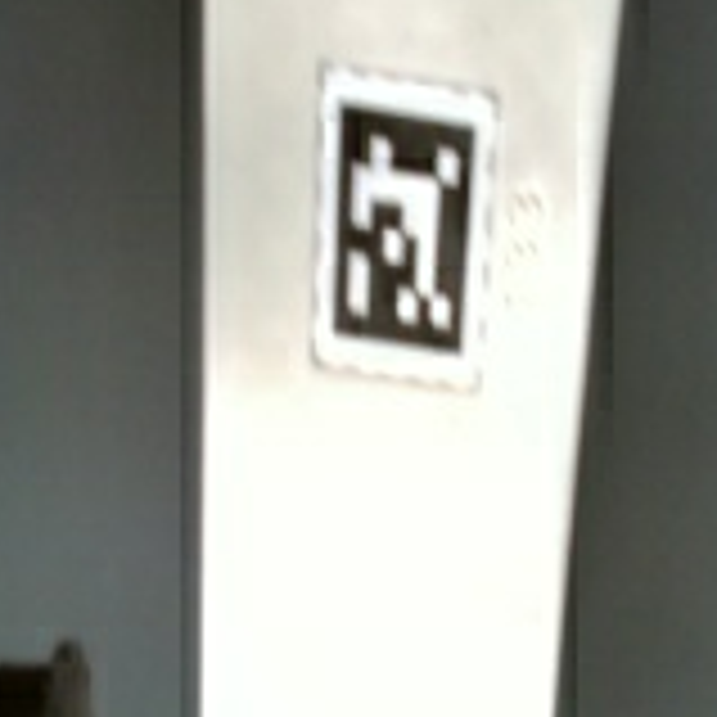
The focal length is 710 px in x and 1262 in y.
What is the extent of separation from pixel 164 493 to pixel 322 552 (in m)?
0.05

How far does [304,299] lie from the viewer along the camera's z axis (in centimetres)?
9.9

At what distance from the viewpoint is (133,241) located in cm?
13.7

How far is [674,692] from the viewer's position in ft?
0.48

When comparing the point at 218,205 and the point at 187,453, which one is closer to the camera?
the point at 218,205

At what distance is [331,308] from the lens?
9.9 cm

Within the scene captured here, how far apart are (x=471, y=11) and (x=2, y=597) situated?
118mm

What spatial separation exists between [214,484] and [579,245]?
0.181 ft

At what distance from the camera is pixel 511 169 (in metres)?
0.09

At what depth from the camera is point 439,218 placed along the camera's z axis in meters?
0.10

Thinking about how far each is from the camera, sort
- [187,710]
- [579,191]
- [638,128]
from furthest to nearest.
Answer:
[187,710] > [638,128] > [579,191]

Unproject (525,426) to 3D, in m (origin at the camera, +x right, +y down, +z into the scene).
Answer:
(0.024, 0.005, 0.101)

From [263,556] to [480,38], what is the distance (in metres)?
0.05

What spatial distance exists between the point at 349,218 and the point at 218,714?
49 mm

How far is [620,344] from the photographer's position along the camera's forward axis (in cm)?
13.5

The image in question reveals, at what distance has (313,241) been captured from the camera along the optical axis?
0.319 feet

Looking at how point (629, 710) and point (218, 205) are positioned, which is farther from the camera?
point (629, 710)

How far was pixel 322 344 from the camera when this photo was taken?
0.328ft

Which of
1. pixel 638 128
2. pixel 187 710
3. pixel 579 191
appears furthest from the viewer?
pixel 187 710

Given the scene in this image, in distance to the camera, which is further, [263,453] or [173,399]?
[173,399]

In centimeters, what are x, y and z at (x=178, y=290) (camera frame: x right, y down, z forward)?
(-3.4, -0.7, 13.8)

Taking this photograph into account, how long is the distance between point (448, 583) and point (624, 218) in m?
0.06

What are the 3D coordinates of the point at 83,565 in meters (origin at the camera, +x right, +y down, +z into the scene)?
(-0.055, 0.024, 0.149)
